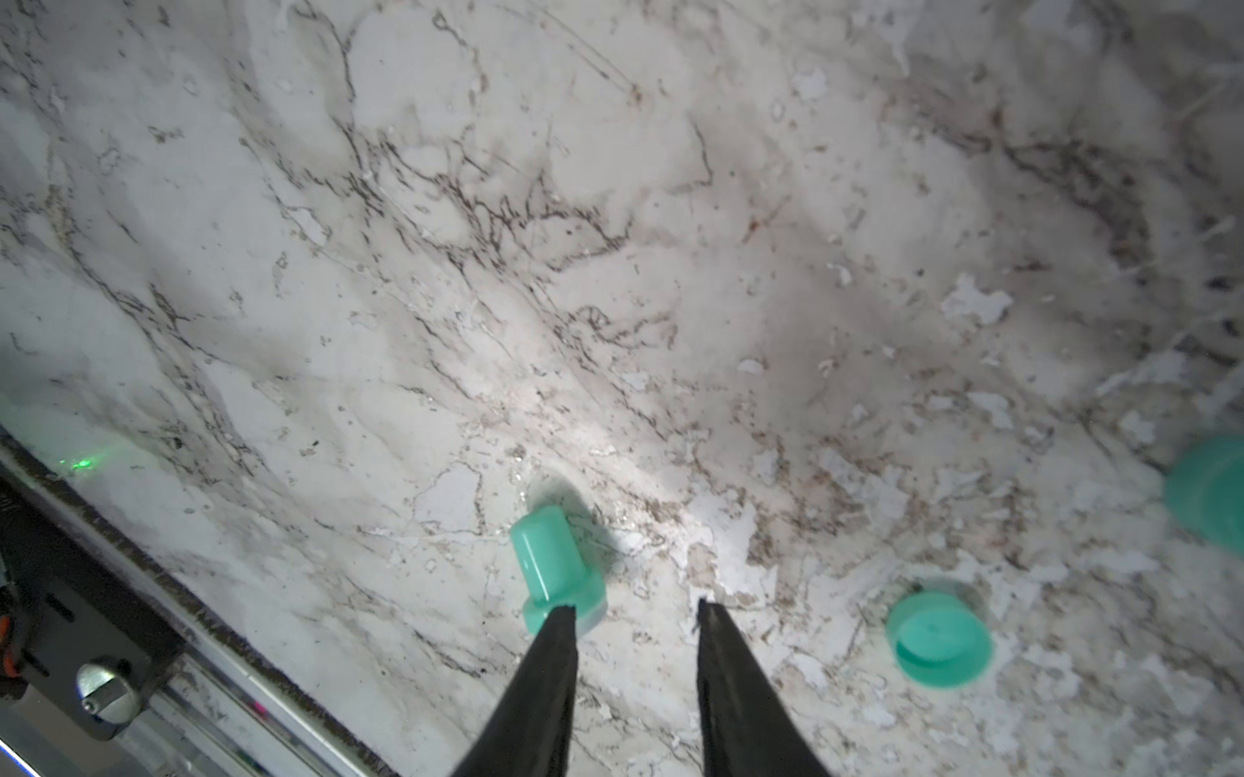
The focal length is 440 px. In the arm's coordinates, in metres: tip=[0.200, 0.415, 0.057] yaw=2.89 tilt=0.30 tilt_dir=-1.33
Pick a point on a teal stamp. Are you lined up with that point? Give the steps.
Teal stamp: pixel (554, 572)
Where the gripper would land: (649, 521)
Gap right in the picture ≈ -0.027 m
Gap up in the picture ≈ -0.009 m
Picture right, in the arm's axes = (cos(yaw), sin(yaw)) = (cos(2.89), sin(2.89)) = (-0.969, 0.249)
Picture up, in the arm's axes = (-sin(yaw), cos(yaw)) = (-0.249, -0.969)
Move = gap right × picture right + gap up × picture up = -0.027 × (-0.969, 0.249) + (-0.009) × (-0.249, -0.969) = (0.028, 0.002) m
Target = tip + move = (0.200, 0.415) + (0.028, 0.002) = (0.228, 0.417) m
Distance to move = √(0.028² + 0.002²) = 0.028 m
Lined up (within 0.02 m)? 0.028 ≥ 0.02, so no
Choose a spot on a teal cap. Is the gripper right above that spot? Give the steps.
Teal cap: pixel (938, 639)
Where the gripper would land: (649, 521)
Gap right in the picture ≈ 0.087 m
Gap up in the picture ≈ -0.026 m
Picture right, in the arm's axes = (cos(yaw), sin(yaw)) = (cos(2.89), sin(2.89)) = (-0.969, 0.249)
Picture up, in the arm's axes = (-sin(yaw), cos(yaw)) = (-0.249, -0.969)
Move = gap right × picture right + gap up × picture up = 0.087 × (-0.969, 0.249) + (-0.026) × (-0.249, -0.969) = (-0.078, 0.047) m
Target = tip + move = (0.200, 0.415) + (-0.078, 0.047) = (0.122, 0.462) m
Distance to move = √((-0.078)² + 0.047²) = 0.091 m
Lined up (within 0.02 m)? 0.091 ≥ 0.02, so no
